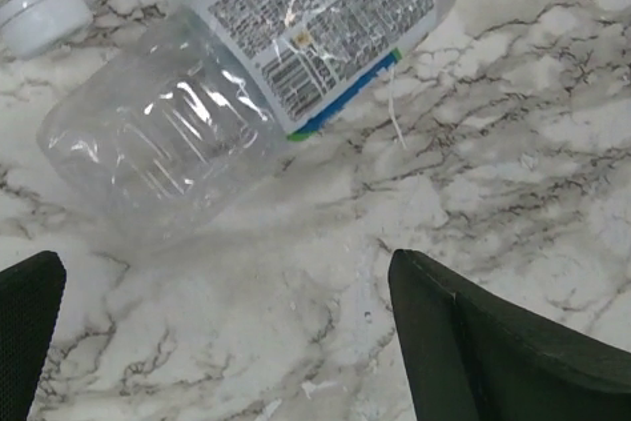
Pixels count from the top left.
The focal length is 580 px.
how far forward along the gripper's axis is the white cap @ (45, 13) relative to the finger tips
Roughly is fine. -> 8 cm
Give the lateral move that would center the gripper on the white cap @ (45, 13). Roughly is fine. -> 6 cm left
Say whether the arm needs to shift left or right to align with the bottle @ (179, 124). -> Left
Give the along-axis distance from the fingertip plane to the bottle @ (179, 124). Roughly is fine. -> 6 cm
